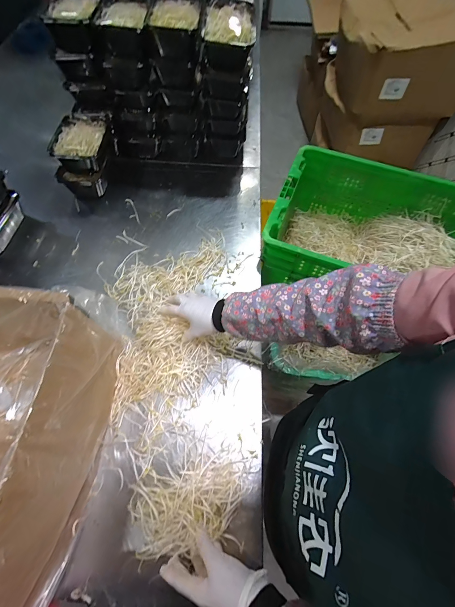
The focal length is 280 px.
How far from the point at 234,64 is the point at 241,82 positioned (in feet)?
0.133

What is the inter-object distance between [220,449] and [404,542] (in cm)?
34.0

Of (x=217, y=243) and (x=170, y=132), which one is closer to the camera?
(x=217, y=243)

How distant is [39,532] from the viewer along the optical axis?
1.250 feet

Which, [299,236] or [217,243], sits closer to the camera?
[217,243]

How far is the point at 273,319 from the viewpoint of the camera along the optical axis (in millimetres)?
441

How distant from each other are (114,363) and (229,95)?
701mm

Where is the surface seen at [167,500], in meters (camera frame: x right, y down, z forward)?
(-0.100, 0.326, 0.470)

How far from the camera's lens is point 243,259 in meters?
0.719

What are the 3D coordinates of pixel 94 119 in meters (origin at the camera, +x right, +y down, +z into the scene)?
(-0.353, -0.489, 0.756)

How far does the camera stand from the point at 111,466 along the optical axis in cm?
50.2

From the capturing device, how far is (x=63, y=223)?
2.482 feet

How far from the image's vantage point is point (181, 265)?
688 millimetres

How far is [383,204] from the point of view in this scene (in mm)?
898

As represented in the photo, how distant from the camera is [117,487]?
493 millimetres

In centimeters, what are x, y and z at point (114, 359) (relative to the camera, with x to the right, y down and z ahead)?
(-21.9, 10.8, 54.8)

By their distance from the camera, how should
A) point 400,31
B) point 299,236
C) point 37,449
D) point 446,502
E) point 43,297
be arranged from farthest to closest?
point 400,31 > point 299,236 > point 43,297 > point 37,449 > point 446,502

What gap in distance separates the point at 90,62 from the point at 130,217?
365 mm

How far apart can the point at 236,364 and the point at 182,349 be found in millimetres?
118

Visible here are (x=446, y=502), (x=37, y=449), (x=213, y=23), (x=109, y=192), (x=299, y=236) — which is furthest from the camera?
(x=299, y=236)

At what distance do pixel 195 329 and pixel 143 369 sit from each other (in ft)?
0.443

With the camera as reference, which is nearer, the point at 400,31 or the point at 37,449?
the point at 37,449

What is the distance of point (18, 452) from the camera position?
34.2 centimetres
